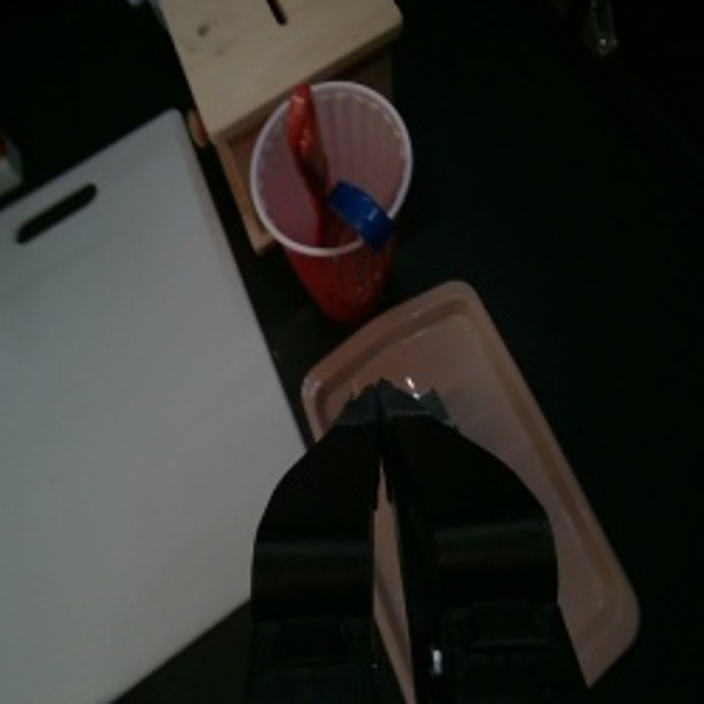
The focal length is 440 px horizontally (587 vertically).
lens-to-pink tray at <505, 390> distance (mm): 327
